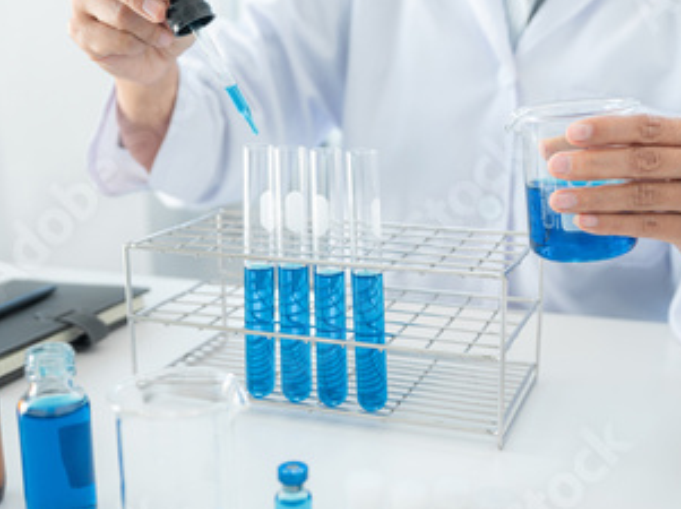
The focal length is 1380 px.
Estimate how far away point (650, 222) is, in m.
0.749
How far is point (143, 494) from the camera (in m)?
0.677
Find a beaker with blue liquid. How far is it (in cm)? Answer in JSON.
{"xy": [541, 184], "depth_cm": 74.4}
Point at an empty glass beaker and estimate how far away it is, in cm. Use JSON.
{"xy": [177, 458], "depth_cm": 67.7}
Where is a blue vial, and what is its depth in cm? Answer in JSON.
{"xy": [55, 442], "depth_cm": 66.1}
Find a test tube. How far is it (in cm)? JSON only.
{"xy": [367, 279], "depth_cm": 78.4}
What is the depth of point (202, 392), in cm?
67.6
